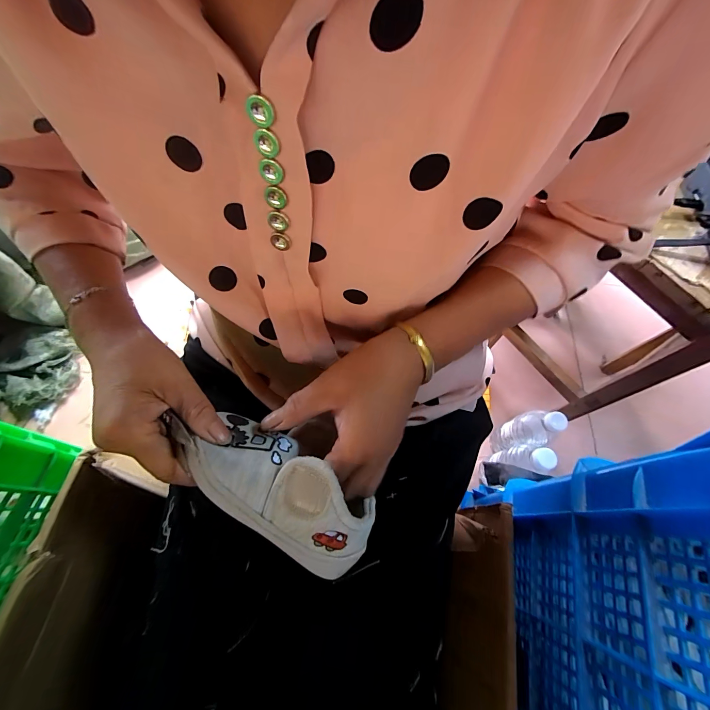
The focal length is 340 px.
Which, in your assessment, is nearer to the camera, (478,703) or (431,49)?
(431,49)

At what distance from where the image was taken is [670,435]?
37.44 inches

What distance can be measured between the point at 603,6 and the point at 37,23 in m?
0.218

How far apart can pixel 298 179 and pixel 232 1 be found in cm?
6.3

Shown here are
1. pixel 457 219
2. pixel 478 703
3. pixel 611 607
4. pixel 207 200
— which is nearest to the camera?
pixel 457 219

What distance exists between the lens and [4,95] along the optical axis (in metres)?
0.204

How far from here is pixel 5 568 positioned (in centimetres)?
35.4

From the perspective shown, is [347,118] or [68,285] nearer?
[347,118]

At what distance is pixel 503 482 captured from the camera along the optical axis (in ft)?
1.799

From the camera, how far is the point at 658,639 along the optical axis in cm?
23.7

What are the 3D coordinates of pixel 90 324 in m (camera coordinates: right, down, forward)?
(-0.183, -0.021, 0.234)

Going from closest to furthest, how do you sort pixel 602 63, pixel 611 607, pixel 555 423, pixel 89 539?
pixel 602 63, pixel 611 607, pixel 89 539, pixel 555 423

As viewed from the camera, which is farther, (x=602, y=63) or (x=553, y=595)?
(x=553, y=595)

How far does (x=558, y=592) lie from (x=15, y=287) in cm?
102.2

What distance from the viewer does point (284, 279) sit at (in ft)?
0.754

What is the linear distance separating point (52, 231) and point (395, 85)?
263mm

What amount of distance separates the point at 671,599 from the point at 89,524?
0.589 m

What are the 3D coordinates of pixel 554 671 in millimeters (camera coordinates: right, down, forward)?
(196, 310, 330)

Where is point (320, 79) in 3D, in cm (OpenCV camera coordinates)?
(-1.4, -11.0, 13.5)

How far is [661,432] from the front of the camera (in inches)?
37.97

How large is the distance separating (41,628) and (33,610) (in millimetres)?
37

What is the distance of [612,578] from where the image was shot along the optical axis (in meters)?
0.288

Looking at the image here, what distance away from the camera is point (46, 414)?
0.691 m
